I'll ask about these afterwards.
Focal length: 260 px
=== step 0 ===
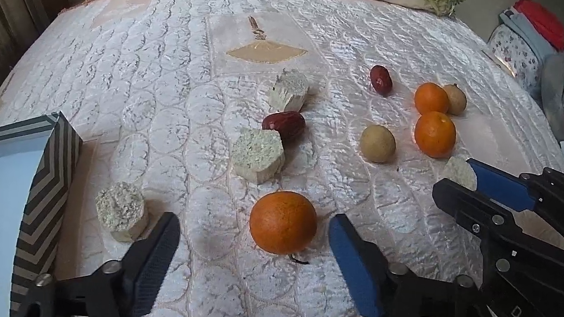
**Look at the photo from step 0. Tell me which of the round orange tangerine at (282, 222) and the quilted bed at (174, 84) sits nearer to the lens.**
the round orange tangerine

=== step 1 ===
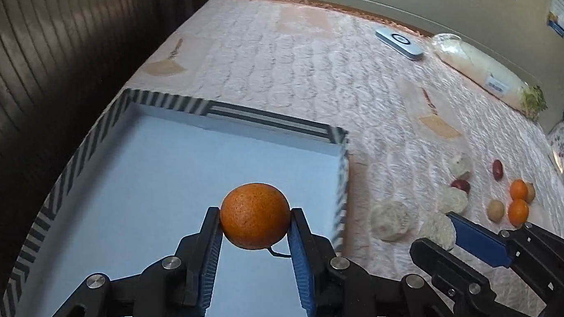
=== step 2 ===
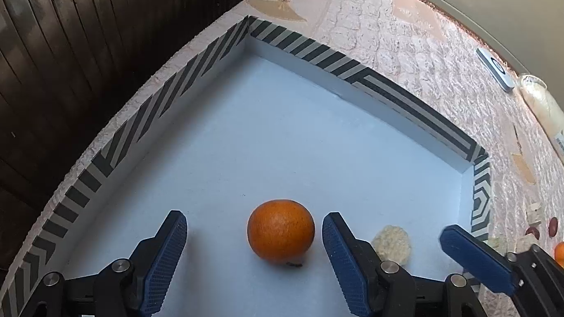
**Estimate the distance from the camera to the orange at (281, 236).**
11.0 centimeters

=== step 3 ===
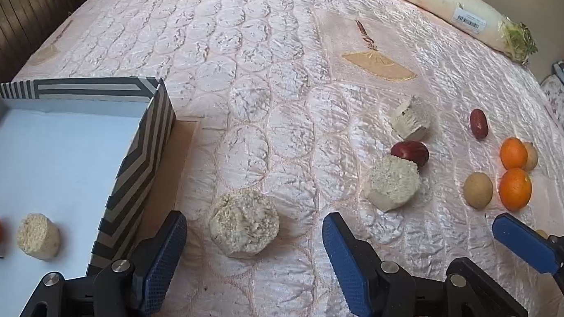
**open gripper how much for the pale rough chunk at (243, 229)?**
3.2 centimeters

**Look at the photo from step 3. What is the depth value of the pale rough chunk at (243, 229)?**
10.9 centimeters

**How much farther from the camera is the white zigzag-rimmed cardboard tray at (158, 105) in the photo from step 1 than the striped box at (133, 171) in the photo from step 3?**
13.5 centimeters

